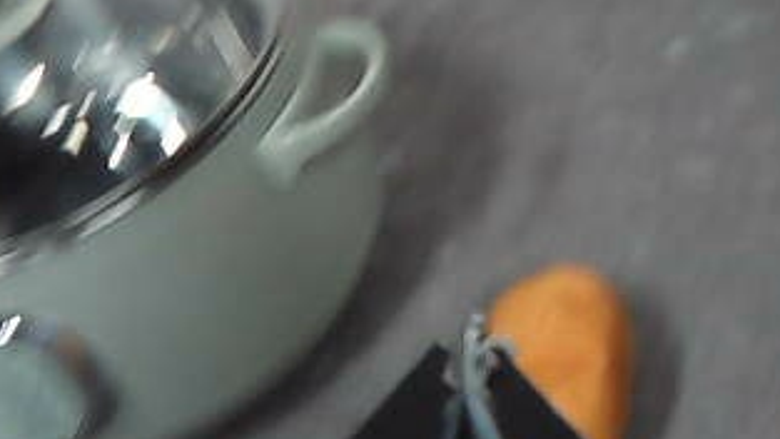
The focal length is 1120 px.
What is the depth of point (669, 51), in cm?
57.8
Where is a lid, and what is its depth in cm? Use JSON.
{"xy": [8, 93], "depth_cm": 53.6}
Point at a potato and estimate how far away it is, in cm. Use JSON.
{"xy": [566, 350], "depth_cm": 39.0}
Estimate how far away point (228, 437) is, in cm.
46.5
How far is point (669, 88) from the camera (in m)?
0.557
